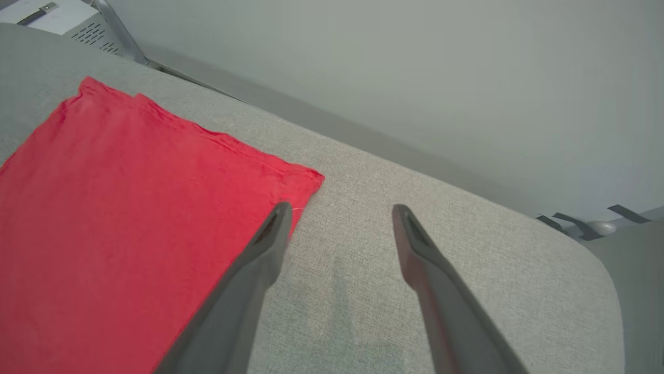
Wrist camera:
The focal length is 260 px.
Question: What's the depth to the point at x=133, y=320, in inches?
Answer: Approximately 8.2 inches

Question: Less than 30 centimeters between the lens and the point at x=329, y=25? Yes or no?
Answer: No

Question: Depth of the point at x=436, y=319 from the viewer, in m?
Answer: Approximately 0.066 meters

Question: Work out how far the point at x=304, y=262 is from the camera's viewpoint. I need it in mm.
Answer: Approximately 246 millimeters

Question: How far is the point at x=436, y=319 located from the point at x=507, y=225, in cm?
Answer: Approximately 29.9 centimeters

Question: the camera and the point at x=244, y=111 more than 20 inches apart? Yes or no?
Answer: No

